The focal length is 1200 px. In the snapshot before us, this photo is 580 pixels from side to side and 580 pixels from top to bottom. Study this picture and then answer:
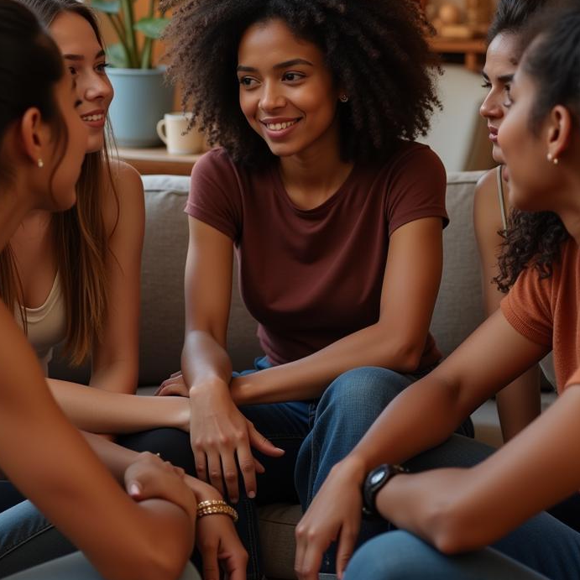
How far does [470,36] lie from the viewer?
4.86 meters

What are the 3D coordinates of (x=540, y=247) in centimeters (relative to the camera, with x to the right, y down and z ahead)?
(32, -6, 155)

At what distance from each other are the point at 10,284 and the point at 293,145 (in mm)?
508

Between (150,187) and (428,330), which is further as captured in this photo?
(150,187)

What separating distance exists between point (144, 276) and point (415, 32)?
0.74m

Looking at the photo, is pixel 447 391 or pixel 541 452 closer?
pixel 541 452

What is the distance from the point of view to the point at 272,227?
2.03m

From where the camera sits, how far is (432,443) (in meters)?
1.60

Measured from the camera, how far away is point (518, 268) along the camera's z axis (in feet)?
5.20

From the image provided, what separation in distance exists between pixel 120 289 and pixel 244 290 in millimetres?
235

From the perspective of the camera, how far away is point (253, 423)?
6.19 feet

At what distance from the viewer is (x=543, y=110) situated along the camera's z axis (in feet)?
4.24

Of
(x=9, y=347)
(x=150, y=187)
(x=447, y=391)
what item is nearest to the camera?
(x=9, y=347)

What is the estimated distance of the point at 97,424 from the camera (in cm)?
180

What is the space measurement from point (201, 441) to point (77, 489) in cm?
54

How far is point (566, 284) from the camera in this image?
151 cm

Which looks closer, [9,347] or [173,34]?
[9,347]

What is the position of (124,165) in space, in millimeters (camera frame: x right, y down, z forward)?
(-283, -213, 2038)

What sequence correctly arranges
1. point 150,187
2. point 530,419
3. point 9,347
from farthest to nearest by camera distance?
point 150,187 > point 530,419 > point 9,347

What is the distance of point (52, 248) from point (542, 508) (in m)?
0.98

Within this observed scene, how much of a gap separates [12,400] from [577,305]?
2.31ft

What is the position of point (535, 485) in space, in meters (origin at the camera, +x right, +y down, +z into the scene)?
(0.25, 0.20, 1.22)

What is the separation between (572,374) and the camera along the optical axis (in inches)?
59.4
